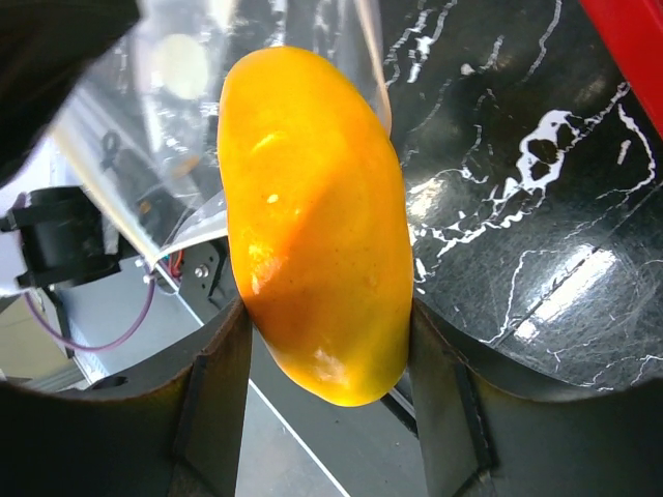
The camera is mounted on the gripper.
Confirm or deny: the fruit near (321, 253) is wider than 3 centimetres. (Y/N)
Y
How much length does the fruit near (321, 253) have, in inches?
Roughly 4.4 inches.
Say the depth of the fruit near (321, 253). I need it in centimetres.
It's 11.2 centimetres away.
